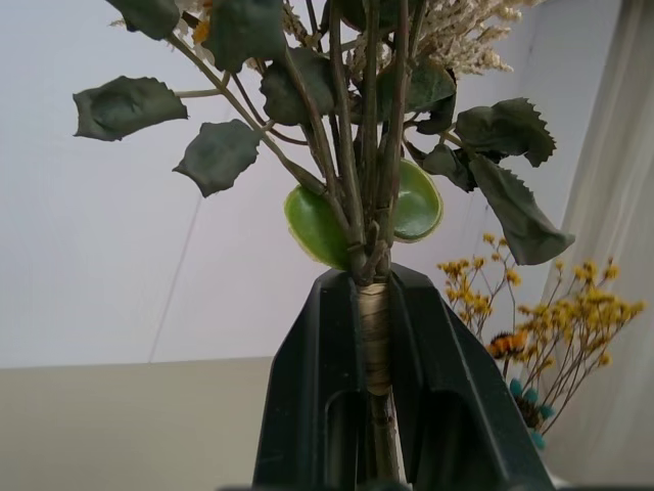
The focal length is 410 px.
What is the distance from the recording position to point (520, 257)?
98 millimetres

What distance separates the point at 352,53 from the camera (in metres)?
0.099

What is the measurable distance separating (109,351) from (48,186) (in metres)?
0.244

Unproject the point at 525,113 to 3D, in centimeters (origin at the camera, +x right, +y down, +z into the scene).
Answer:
(5.4, -3.7, 10.8)

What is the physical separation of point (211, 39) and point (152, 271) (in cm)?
56.3

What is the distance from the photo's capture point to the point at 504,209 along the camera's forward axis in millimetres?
102

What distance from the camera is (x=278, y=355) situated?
7.1cm

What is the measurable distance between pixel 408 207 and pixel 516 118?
1.58 inches

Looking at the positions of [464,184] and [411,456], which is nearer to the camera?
[411,456]

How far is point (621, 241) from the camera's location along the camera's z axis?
1.097 m

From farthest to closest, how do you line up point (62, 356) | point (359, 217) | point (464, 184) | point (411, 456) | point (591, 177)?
point (591, 177) > point (62, 356) > point (464, 184) > point (359, 217) > point (411, 456)

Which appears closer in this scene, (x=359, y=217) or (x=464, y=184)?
(x=359, y=217)

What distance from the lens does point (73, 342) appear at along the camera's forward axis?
1.730ft

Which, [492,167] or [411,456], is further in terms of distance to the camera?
[492,167]

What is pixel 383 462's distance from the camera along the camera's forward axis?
84 mm

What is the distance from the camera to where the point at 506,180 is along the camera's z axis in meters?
0.104

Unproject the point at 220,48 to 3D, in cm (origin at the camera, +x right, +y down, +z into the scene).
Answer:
(-2.4, -4.5, 8.9)

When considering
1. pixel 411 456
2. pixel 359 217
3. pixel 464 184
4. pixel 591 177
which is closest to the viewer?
pixel 411 456

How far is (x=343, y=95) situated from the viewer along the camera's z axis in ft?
0.309

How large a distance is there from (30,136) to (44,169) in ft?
0.124

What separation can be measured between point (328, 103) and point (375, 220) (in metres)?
0.029

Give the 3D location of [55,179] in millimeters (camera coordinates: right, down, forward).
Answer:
(-320, -83, 472)

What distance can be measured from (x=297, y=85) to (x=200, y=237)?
0.592 meters
